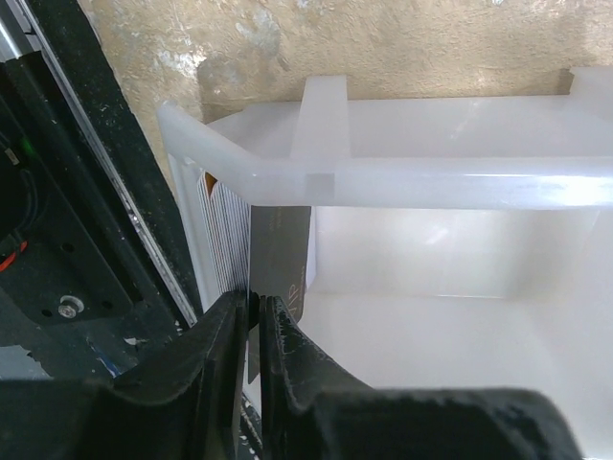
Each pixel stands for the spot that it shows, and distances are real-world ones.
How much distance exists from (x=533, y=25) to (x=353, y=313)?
13.7cm

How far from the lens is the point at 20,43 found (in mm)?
152

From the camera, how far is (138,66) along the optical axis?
0.513 ft

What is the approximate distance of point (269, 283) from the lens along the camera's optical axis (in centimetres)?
14.9

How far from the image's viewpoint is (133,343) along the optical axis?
0.815 ft

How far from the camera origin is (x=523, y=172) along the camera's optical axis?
8.9 cm

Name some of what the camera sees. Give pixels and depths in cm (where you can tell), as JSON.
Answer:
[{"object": "credit cards", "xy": [226, 240], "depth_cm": 13.0}, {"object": "dark card", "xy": [281, 254]}]

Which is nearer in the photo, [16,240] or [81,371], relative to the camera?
[16,240]

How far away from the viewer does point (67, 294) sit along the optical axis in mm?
218

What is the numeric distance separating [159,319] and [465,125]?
0.627ft

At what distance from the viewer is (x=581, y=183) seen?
3.55 inches

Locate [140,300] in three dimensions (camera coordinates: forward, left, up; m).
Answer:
(0.226, 0.094, -0.040)

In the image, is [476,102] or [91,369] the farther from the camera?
[91,369]

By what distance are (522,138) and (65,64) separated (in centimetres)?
17.0

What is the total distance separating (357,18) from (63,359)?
26.3 cm

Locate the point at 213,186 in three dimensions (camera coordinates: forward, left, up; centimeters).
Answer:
(11.8, 2.7, 1.3)

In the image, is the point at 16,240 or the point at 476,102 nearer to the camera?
the point at 476,102

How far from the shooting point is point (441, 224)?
189mm
